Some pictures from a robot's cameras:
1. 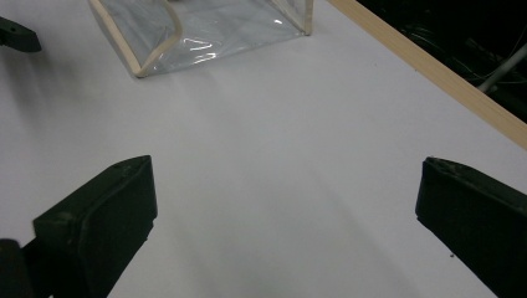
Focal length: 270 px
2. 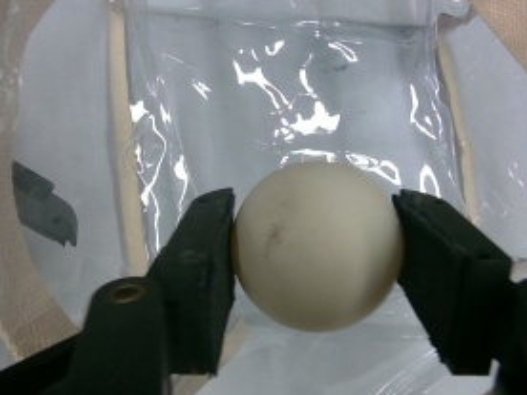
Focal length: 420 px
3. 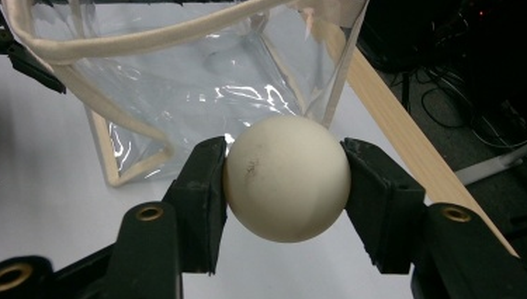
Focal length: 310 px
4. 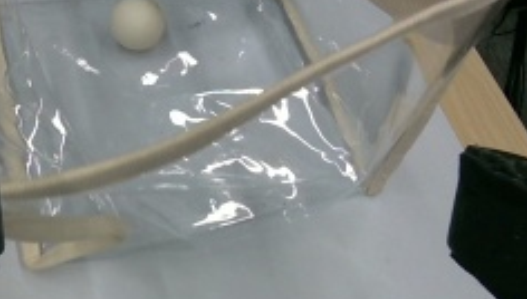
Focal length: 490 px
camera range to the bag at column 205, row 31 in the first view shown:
35.9 centimetres.
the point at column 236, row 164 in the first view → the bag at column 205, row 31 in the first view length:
20.9 centimetres.
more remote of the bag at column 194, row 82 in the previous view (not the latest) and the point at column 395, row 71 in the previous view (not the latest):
The point at column 395, row 71 in the previous view (not the latest).
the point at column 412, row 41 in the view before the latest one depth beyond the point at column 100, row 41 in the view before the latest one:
127.3 centimetres.
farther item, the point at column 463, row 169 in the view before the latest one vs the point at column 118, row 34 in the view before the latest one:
The point at column 463, row 169 in the view before the latest one.
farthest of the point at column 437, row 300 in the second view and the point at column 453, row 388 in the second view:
The point at column 453, row 388 in the second view.
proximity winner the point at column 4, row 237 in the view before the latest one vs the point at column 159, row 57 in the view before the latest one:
The point at column 4, row 237 in the view before the latest one.
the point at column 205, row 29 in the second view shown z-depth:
28.4 centimetres.
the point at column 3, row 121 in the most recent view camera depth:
29.2 centimetres.
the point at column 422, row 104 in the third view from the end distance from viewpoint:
30.9 centimetres.
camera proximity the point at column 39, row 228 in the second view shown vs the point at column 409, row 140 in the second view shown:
The point at column 39, row 228 in the second view shown.
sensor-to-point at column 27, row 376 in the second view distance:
6.2 centimetres.
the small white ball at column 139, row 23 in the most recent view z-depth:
36.0 centimetres.
